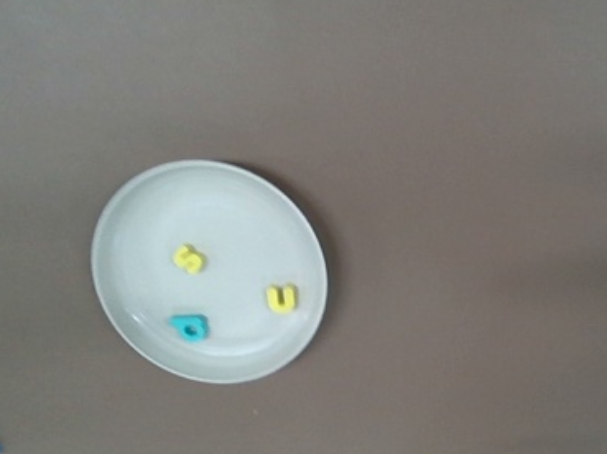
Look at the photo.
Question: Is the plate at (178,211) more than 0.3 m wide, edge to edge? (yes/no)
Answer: no

